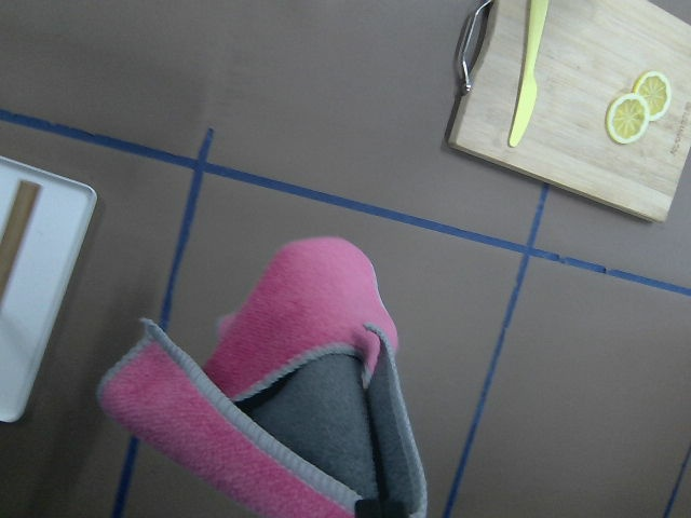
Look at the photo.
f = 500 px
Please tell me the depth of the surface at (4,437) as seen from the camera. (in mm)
489 millimetres.
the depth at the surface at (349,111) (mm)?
534 millimetres.
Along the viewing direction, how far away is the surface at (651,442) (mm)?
743 millimetres.
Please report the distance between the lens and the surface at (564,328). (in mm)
662 millimetres.
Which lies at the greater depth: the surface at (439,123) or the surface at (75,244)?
The surface at (439,123).
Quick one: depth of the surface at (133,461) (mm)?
530 millimetres.
